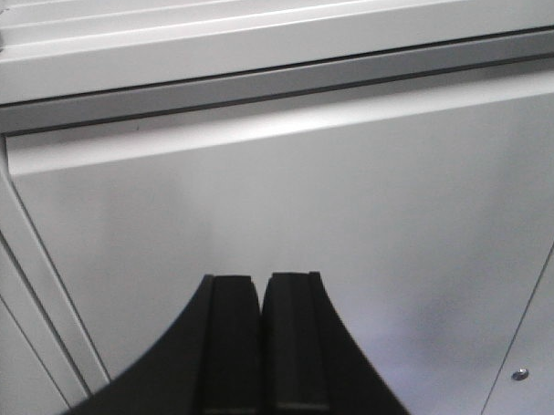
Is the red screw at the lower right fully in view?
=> Yes, but it's silvery, not red.
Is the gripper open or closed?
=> The gripper looks closed, with its two fingers side by side.
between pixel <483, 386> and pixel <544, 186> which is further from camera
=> Pixel <483, 386>
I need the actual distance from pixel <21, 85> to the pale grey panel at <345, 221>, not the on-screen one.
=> 23.7 cm
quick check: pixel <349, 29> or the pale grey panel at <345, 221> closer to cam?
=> Pixel <349, 29>
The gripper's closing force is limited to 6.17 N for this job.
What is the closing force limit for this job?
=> The closing force limit is 6.17 N.
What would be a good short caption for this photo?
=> Black gripper facing a pale, smooth panel
